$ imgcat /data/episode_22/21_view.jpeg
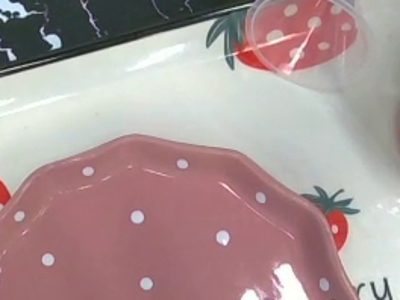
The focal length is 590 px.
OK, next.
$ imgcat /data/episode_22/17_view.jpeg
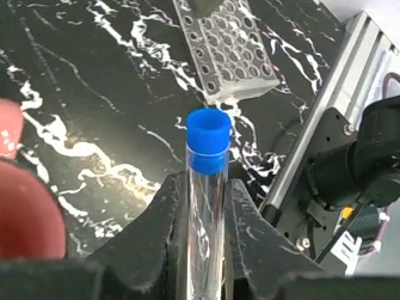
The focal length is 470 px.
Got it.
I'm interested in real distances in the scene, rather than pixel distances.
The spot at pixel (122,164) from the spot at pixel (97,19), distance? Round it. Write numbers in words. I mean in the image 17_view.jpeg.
fourteen centimetres
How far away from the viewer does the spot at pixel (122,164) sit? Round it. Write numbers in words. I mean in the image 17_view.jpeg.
forty-one centimetres
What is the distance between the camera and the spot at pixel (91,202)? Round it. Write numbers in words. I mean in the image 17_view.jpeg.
thirty-eight centimetres
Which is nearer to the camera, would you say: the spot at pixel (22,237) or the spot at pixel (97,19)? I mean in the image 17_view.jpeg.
the spot at pixel (22,237)
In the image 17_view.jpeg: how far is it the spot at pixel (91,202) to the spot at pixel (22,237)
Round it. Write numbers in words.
twelve centimetres
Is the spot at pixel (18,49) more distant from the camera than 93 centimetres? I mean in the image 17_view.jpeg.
no
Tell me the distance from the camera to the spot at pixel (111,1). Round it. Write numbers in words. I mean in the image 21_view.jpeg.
thirty-four centimetres
